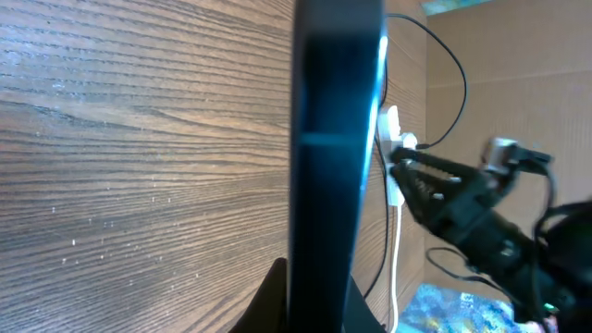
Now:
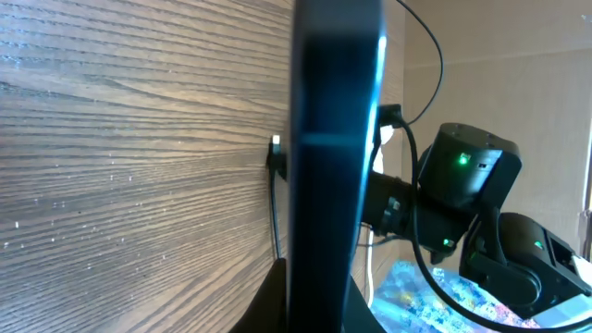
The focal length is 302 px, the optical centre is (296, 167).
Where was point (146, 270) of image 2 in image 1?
[181, 288]
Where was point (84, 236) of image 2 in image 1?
[128, 254]
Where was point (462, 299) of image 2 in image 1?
[493, 327]
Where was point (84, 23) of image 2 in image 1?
[136, 61]
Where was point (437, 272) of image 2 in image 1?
[465, 297]
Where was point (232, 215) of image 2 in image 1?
[260, 236]
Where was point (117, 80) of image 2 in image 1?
[160, 110]
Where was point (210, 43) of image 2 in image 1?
[242, 73]
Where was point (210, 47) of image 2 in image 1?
[242, 77]
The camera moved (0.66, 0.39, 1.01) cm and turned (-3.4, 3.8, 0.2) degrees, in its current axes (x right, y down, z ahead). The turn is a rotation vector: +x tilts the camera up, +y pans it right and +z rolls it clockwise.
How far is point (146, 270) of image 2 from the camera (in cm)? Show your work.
In image 1: (181, 288)
Lens distortion: small
Without the rotation = (181, 288) rotated by (3.4, -3.8, -0.2) degrees = (161, 271)
Shift in x = 161 - 146 = 15 px
Pixels from centre = 161 - 296 = -135 px
Depth = (focal length * move right - pixels from centre * move ahead) / shift = (302 * 0.66 - (-135) * 1.01) / 15 = (199.32 - (-136.35)) / 15 = 335.67 / 15 = 22.4 cm
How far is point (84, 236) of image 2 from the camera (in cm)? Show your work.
In image 1: (128, 254)
Lens distortion: small
Without the rotation = (128, 254) rotated by (3.4, -3.8, -0.2) degrees = (104, 239)
Shift in x = 104 - 84 = 20 px
Pixels from centre = 104 - 296 = -192 px
Depth = (focal length * move right - pixels from centre * move ahead) / shift = (302 * 0.66 - (-192) * 1.01) / 20 = (199.32 - (-193.92)) / 20 = 393.24 / 20 = 19.7 cm
